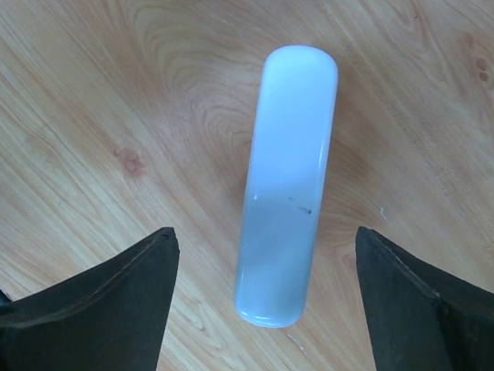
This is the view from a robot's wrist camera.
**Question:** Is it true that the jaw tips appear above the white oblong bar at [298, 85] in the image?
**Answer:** No.

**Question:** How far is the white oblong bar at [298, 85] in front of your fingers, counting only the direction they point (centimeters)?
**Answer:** Roughly 3.2 cm ahead of the tips.

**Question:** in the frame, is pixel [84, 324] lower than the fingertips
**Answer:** Yes.

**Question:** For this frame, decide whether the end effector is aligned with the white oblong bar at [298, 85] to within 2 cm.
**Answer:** No

